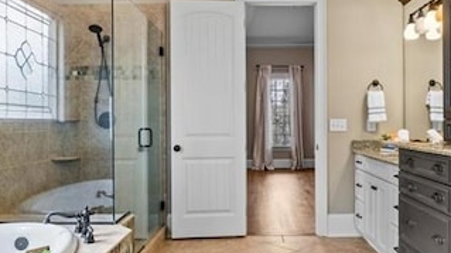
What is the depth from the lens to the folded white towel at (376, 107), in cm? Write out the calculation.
Opposite edges: (376, 89), (377, 122)
True span parallel to the image plane ≈ 31.4 cm
Span in pixels = sqrt((377 - 376)^2 + (122 - 89)^2) = 33 px
Focal length ≈ 390 px
Distance = focal length * true span / span in pixels = 390 * 31.4 / 33 = 371.1 cm
